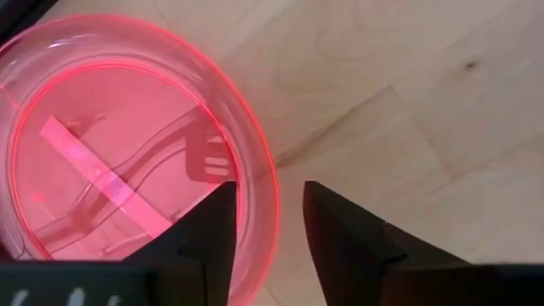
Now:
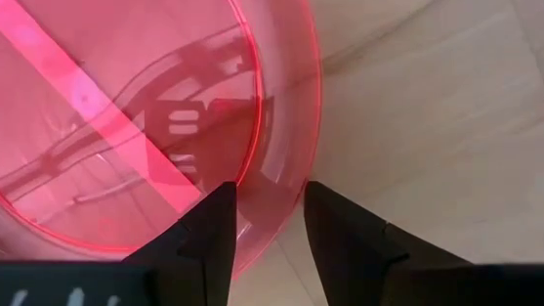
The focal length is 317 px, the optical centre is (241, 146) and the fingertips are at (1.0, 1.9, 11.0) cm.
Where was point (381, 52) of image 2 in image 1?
[320, 147]
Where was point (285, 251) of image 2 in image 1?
[271, 293]
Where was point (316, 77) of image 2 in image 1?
[272, 171]
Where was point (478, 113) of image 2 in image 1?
[396, 184]
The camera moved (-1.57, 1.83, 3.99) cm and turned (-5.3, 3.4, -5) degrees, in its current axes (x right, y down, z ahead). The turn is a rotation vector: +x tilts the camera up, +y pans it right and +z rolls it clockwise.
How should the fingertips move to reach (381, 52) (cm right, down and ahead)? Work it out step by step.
Same point in image 1: (320, 147)
Lens distortion: small
Corrected for the turn = (320, 147) rotated by (5.3, -3.4, 5) degrees = (301, 124)
Disparity in x = 301 − 381 = -80 px
Pixels from centre = 301 − 241 = 60 px
Depth = (focal length × move right − pixels from centre × move ahead) / disparity = (317 × (-1.57) − 60 × 3.99) / (-80) = (-497.69 − 239.4) / (-80) = -737.09 / (-80) = 9.2 cm
Right of the camera = (x − centre x) × depth / focal length = (381 − 241) × 9.2 / 317 = 4.1 cm
Down from the camera = (y − centre y) × depth / focal length = (52 − 146) × 9.2 / 317 = -2.7 cm
Offset = (right, down, depth) − fingertips = (4.1, -2.7, 9.2) − (1.0, 1.9, 11.0) = (3.1, -4.6, -1.8) cm
If I closed now, would that point be between the fingertips? no
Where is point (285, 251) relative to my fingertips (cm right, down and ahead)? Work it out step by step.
Same point in image 1: (271, 293)
Lens distortion: small
Corrected for the turn = (271, 293) rotated by (5.3, -3.4, 5) degrees = (240, 260)
Disparity in x = 240 − 285 = -45 px
Pixels from centre = 240 − 241 = -1 px
Depth = (focal length × move right − pixels from centre × move ahead) / disparity = (317 × (-1.57) − (-1) × 3.99) / (-45) = (-497.69 − (-3.99)) / (-45) = -493.7 / (-45) = 11.0 cm
Right of the camera = (x − centre x) × depth / focal length = (285 − 241) × 11.0 / 317 = 1.5 cm
Down from the camera = (y − centre y) × depth / focal length = (251 − 146) × 11.0 / 317 = 3.6 cm
Offset = (right, down, depth) − fingertips = (1.5, 3.6, 11.0) − (1.0, 1.9, 11.0) = (0.5, 1.7, 0.0) cm
If I closed now, would that point be between the fingertips? maybe
